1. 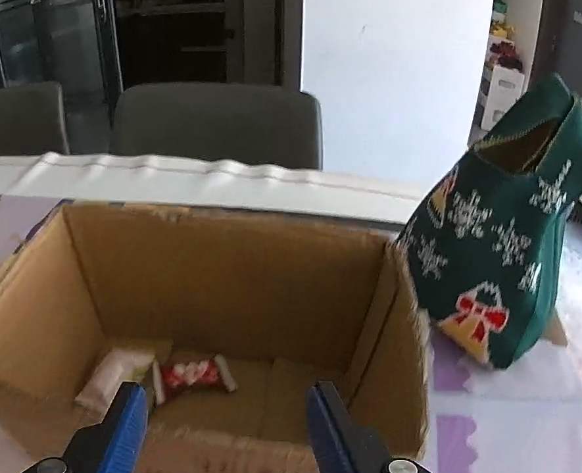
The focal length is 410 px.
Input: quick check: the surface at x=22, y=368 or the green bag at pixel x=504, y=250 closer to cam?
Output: The surface at x=22, y=368.
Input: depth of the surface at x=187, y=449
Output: 0.141m.
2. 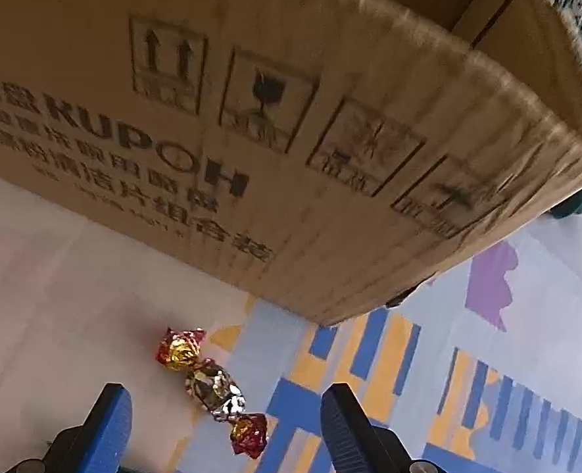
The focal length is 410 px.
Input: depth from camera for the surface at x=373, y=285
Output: 0.126m.
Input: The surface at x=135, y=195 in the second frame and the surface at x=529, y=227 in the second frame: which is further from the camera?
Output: The surface at x=529, y=227 in the second frame.
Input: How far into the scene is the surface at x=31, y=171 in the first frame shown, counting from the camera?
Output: 0.610m.
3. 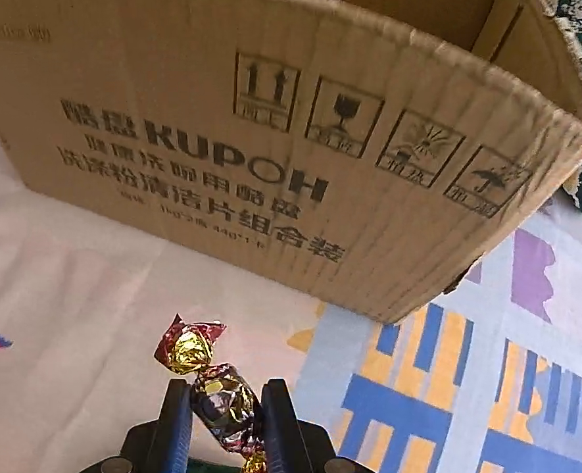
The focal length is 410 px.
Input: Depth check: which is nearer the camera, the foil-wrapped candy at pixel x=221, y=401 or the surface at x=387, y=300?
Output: The foil-wrapped candy at pixel x=221, y=401.
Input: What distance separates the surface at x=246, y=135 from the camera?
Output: 0.118m.
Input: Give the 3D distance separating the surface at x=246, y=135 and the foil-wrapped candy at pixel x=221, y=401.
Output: 0.076m.
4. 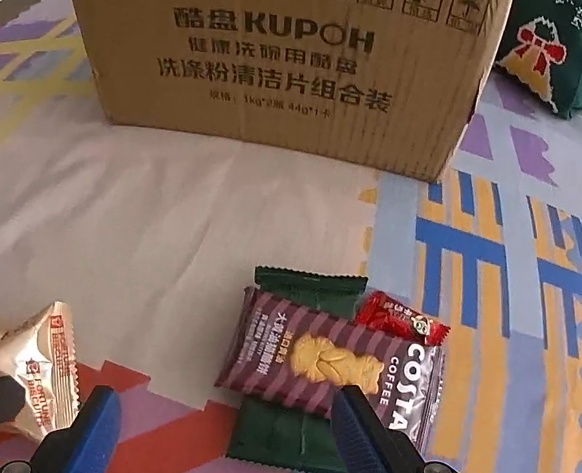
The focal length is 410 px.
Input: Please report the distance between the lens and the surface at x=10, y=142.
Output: 0.253m.
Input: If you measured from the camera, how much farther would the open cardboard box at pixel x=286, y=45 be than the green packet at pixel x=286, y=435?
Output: 0.046m.
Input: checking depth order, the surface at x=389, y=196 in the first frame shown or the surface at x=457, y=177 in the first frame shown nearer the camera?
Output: The surface at x=457, y=177 in the first frame shown.
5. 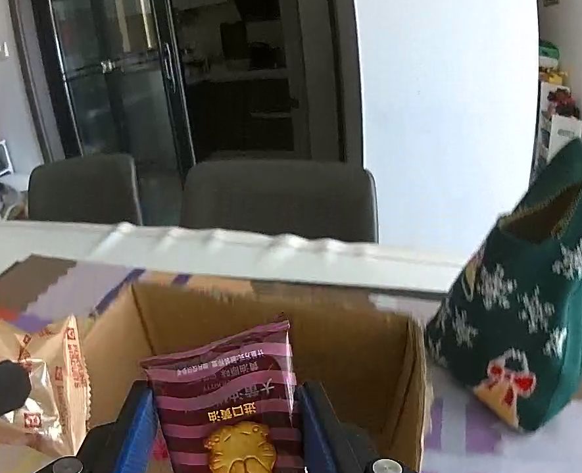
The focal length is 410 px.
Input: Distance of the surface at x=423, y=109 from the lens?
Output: 1.233m.
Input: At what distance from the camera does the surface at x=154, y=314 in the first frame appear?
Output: 0.308m.
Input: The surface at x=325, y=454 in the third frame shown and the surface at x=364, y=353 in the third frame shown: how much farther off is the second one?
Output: 0.115m.
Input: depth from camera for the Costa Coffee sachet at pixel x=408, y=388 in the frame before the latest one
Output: 0.151m.
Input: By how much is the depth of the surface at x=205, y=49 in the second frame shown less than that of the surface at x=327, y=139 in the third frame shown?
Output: 0.041m.
